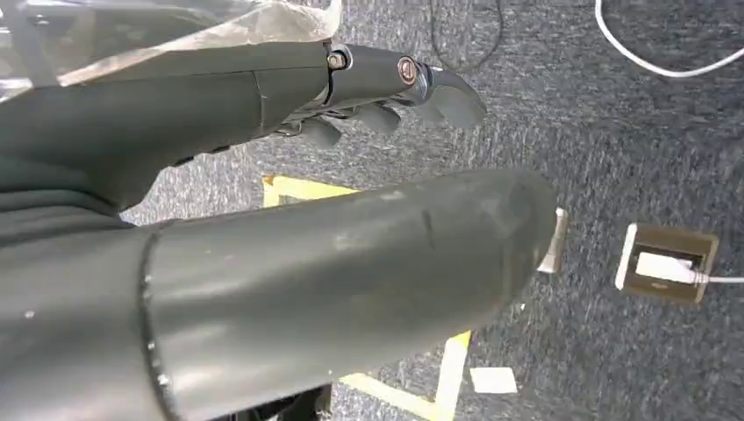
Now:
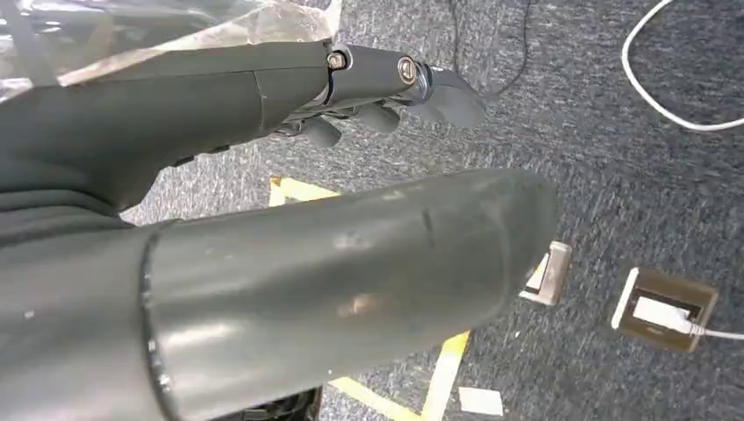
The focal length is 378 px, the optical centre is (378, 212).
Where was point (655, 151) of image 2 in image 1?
[639, 104]
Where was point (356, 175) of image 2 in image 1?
[347, 165]
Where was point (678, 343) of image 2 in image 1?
[684, 295]
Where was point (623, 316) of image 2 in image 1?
[626, 274]
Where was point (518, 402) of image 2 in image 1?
[531, 376]
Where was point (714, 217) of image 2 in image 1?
[705, 163]
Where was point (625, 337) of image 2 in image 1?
[631, 296]
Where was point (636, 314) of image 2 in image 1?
[639, 271]
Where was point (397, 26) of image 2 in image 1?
[373, 12]
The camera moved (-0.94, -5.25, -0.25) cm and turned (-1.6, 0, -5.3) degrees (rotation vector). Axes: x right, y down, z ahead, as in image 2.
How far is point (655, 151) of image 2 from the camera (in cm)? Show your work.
Match in image 1: (639, 104)
Lens distortion: small
With the camera's turn undone = (639, 104) rotated by (1.6, 0, 5.3) degrees = (650, 117)
Shift in y = 117 − 151 = -34 px
Pixels from centre = 117 − 212 = -95 px
Depth = (focal length × move down − pixels from centre × move ahead) ÷ shift = (378 × (-5.25) − (-95) × (-0.25)) ÷ (-34) = (-1984.5 − 23.75) ÷ (-34) = -2008.25 ÷ (-34) = 59.1 cm
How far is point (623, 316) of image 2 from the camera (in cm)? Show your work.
Match in image 1: (626, 274)
Lens distortion: small
With the camera's turn undone = (626, 274) rotated by (1.6, 0, 5.3) degrees = (618, 286)
Shift in y = 286 − 316 = -30 px
Pixels from centre = 286 − 212 = 74 px
Depth = (focal length × move down − pixels from centre × move ahead) ÷ shift = (378 × (-5.25) − 74 × (-0.25)) ÷ (-30) = (-1984.5 − (-18.5)) ÷ (-30) = -1966 ÷ (-30) = 65.5 cm
